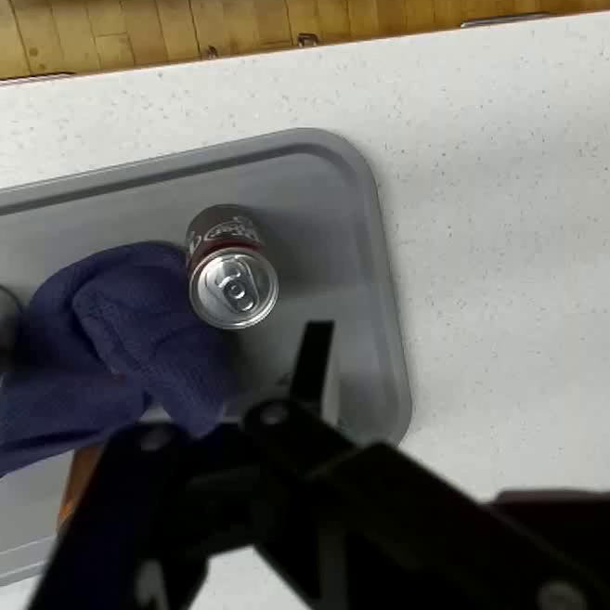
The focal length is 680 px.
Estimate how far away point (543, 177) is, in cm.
57.6
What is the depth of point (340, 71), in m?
0.499
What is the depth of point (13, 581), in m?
0.544
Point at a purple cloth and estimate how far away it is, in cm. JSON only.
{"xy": [120, 348], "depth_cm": 44.7}
